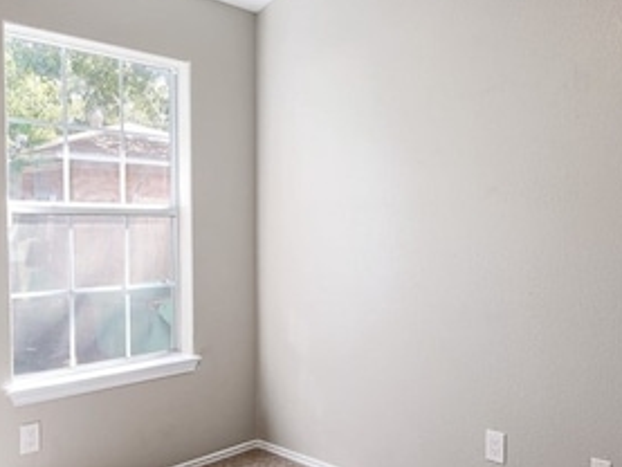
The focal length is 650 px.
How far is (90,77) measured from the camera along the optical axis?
2882 mm

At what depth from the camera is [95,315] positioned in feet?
9.51

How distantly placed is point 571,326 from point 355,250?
102 centimetres

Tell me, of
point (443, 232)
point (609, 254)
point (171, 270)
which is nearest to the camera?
point (609, 254)

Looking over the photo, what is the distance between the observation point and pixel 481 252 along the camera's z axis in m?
2.57

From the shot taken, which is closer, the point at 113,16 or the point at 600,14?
the point at 600,14

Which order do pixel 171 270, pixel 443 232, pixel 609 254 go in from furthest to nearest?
pixel 171 270 > pixel 443 232 > pixel 609 254

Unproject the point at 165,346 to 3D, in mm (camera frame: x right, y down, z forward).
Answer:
(-737, 574, 3207)

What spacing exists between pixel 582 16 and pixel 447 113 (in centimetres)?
58

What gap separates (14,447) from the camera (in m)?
2.54

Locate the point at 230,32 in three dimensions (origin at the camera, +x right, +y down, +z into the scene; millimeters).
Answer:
(-419, -1018, 3355)

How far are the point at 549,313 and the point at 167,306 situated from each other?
5.86ft

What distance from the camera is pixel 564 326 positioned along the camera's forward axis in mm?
2355

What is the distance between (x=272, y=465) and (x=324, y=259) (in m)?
1.09

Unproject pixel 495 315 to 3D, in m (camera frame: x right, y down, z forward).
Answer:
(0.71, 0.32, 2.53)

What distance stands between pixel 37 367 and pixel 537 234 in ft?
6.89

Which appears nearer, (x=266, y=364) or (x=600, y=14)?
(x=600, y=14)

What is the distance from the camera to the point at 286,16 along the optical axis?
3.31 m

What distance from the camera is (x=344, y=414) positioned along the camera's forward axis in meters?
3.06

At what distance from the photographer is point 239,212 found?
134 inches

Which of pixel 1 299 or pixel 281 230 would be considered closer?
pixel 1 299

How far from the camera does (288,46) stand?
329 centimetres

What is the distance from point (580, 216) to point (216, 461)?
2.12 meters
